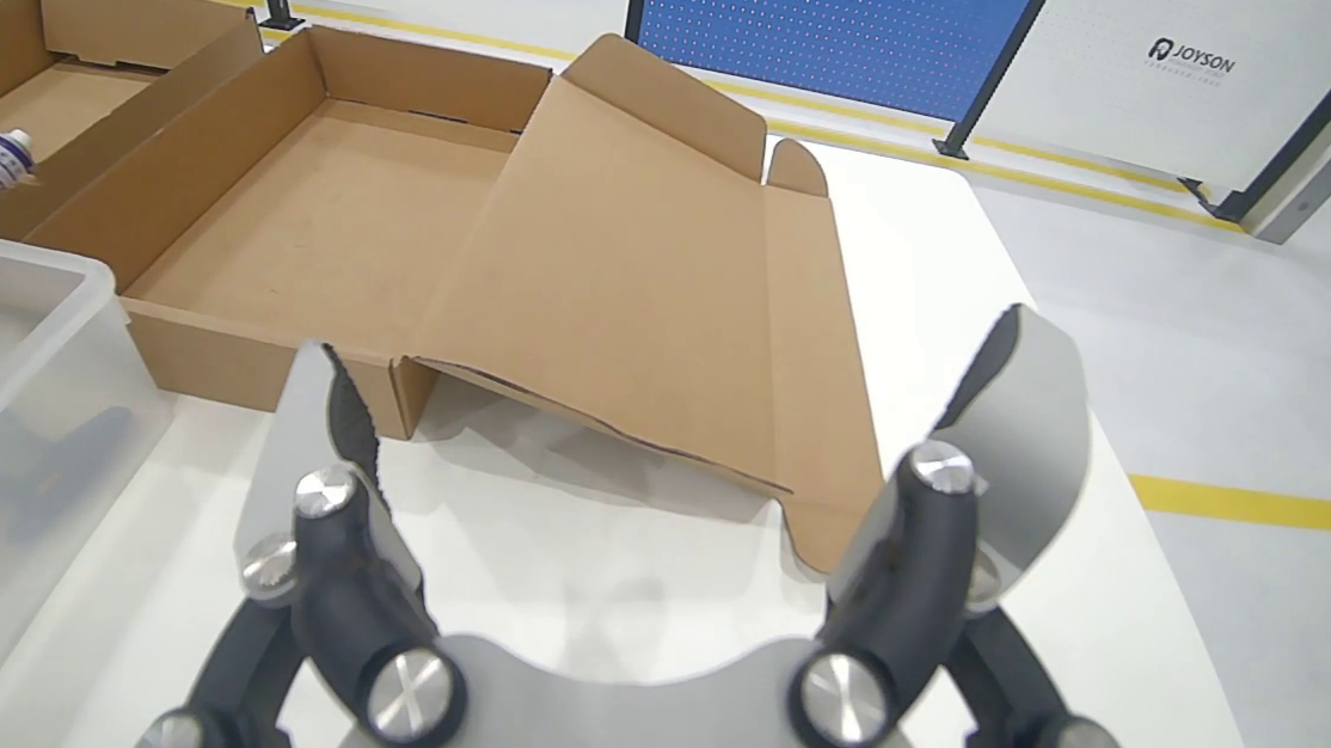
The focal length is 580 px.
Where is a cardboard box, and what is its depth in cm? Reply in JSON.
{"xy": [608, 269], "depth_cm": 35.2}
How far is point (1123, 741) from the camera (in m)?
0.249
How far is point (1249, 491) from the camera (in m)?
1.424
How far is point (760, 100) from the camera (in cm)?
245.8
